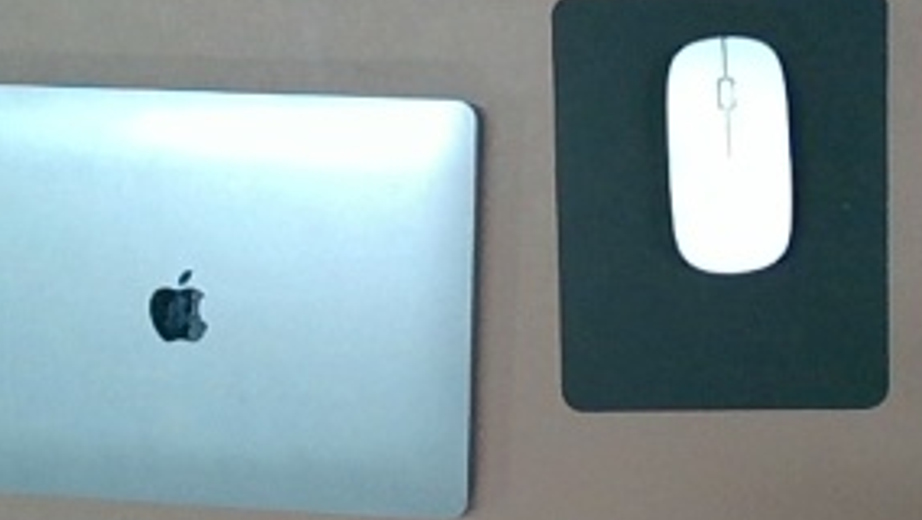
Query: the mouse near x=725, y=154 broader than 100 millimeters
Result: No.
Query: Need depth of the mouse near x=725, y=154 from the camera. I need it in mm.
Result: 604 millimeters.
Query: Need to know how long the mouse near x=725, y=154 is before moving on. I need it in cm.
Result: 11.4 centimeters.
